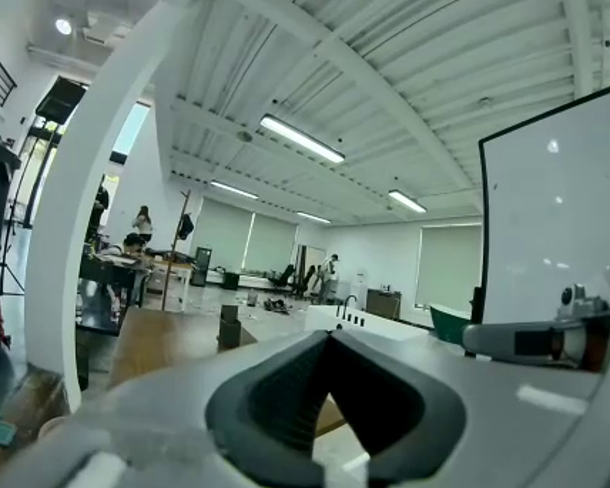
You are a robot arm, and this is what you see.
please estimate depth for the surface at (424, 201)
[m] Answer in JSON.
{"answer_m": 3.97}

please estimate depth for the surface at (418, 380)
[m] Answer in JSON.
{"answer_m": 0.06}

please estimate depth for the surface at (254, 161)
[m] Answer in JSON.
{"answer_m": 3.84}

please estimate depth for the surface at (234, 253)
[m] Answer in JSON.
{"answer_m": 5.34}

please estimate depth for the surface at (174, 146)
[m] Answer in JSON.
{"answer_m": 3.63}

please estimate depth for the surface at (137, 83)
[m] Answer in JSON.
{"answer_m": 0.87}

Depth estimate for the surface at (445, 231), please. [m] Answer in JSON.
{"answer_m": 4.22}

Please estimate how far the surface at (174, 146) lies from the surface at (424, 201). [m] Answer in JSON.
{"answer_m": 5.14}

